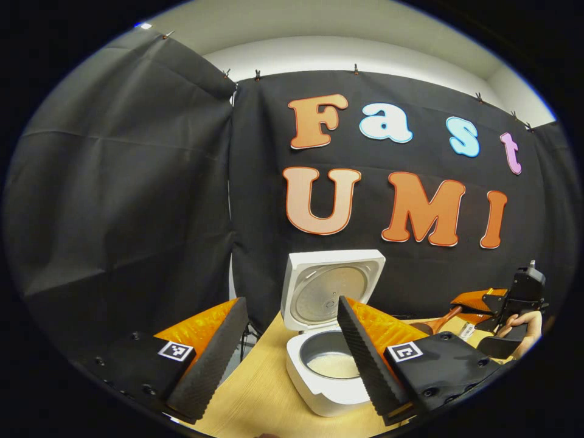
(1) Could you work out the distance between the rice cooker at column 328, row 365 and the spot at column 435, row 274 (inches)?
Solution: 24.6 in
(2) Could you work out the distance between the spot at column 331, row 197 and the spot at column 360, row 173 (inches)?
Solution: 6.5 in
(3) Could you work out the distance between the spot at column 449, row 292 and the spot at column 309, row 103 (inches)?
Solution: 48.3 in
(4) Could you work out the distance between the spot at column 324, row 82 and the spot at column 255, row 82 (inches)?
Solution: 15.7 in
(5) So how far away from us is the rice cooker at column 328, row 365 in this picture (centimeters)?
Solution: 39.6 cm
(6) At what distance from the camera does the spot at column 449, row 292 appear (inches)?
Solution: 24.8 in
